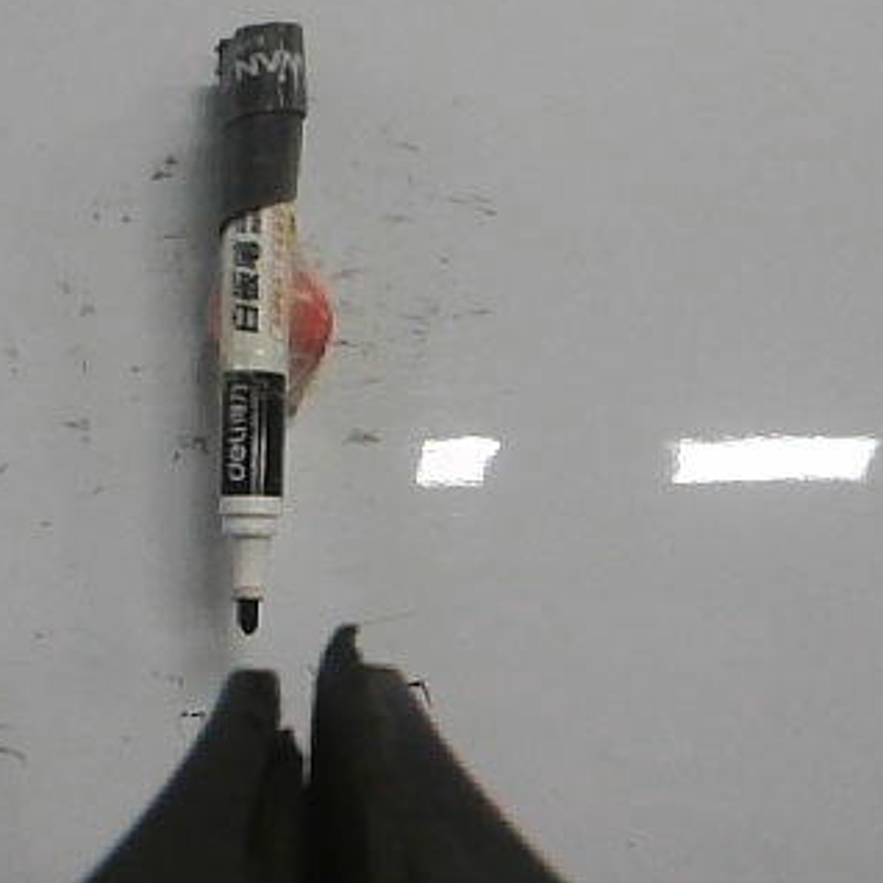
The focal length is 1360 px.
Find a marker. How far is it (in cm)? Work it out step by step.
Position in the image: (259, 59)
Edges: (261, 26), (261, 609)
Span in pixels = 609 − 26 = 583 px
Actual span ≈ 13.1 cm
Distance = focal length × actual span ÷ span in pixels = 1360 × 13.1 ÷ 583 = 30.6 cm
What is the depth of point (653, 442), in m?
0.336
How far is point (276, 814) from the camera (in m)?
0.105
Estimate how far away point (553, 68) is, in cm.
33.8
